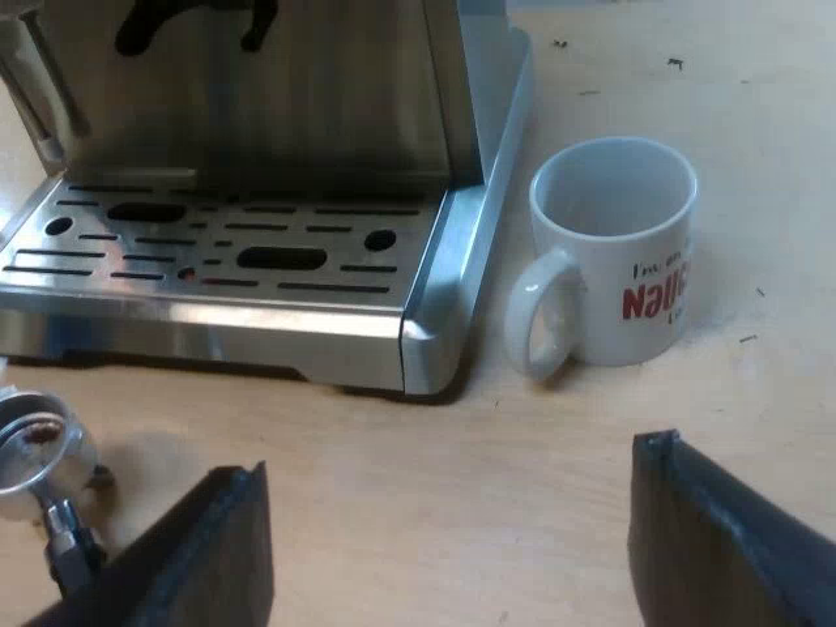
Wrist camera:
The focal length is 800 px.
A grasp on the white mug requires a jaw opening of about 8.1 cm.
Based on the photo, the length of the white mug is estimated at 12.3 cm.
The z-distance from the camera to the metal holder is 41.0 cm.
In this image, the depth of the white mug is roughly 38.2 cm.
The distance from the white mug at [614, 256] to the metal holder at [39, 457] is 30.5 cm.
